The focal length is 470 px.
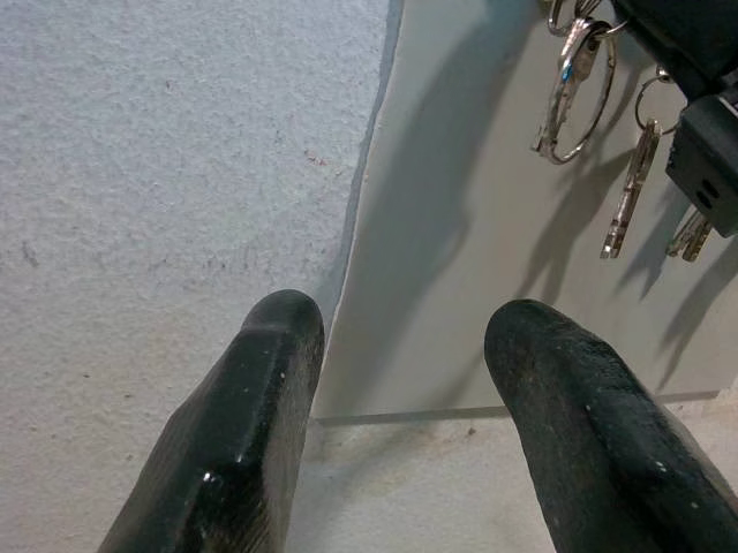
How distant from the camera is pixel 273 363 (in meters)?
0.068

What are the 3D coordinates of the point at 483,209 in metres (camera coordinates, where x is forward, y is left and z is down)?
(0.176, -0.042, -0.026)

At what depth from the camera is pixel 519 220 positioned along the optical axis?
0.183 meters

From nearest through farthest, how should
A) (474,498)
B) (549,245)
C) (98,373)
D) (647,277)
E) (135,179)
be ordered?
1. (135,179)
2. (98,373)
3. (549,245)
4. (647,277)
5. (474,498)

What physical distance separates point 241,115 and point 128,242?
5.1 cm

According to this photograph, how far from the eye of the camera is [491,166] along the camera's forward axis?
6.64 inches

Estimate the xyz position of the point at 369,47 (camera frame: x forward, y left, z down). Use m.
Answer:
(0.139, 0.001, -0.069)

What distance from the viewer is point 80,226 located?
13.3 cm

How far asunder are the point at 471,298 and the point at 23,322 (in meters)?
0.155

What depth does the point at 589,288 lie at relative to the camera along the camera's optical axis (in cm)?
21.5

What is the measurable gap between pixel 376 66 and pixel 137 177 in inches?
3.06

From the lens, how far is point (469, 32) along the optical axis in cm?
14.6

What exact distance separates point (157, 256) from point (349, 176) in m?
0.066

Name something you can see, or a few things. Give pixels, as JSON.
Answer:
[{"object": "keys", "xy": [567, 97]}]

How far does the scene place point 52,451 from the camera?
0.161m

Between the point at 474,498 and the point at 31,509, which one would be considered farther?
the point at 474,498

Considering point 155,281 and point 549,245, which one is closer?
point 155,281

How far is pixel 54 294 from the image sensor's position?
13.9 centimetres
